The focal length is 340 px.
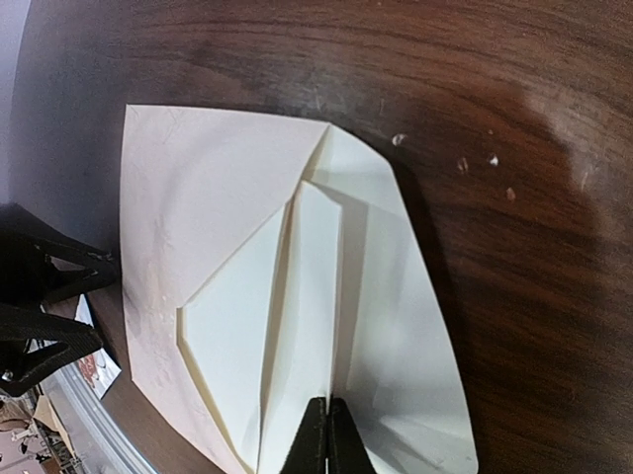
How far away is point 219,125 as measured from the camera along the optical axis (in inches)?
3.92

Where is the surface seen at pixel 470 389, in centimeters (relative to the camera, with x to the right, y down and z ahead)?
(3.7, 3.8, 7.2)

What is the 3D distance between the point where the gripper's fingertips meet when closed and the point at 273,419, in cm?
2.7

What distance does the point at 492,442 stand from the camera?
0.228 ft

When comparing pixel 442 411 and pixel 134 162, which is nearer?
pixel 442 411

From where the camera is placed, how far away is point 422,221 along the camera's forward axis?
0.073 m

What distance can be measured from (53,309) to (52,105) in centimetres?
21.1

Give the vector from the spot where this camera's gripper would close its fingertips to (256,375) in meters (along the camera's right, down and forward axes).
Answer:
(-0.024, -0.006, 0.015)

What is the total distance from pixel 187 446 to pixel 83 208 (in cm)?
15.8

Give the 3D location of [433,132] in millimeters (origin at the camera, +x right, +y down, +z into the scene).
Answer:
(25, -22, 68)

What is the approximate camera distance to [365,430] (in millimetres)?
86

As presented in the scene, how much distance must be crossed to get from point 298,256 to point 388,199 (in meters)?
0.029

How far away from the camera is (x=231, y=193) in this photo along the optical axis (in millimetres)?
99

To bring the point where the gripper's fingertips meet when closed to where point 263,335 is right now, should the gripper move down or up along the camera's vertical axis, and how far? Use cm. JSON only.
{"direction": "up", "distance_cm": 2.3}

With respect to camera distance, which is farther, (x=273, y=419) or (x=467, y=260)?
(x=273, y=419)

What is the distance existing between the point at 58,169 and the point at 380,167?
0.253 metres

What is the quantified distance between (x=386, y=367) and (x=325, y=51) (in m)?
0.083

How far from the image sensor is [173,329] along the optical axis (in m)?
0.132

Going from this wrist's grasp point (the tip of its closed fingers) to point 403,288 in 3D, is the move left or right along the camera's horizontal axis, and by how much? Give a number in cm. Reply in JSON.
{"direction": "right", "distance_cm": 1.7}

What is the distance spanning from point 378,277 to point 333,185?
0.081 ft

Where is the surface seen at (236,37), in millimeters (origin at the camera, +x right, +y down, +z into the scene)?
(-27, -63, 92)

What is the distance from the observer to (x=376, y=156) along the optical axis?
7.5 cm

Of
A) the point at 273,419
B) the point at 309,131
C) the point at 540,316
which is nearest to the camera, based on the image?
the point at 540,316

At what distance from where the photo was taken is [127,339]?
0.546ft

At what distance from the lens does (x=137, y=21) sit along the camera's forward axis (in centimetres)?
12.2

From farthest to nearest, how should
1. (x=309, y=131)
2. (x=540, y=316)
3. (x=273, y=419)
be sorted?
(x=273, y=419) > (x=309, y=131) > (x=540, y=316)

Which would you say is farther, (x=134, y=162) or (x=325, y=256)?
(x=134, y=162)
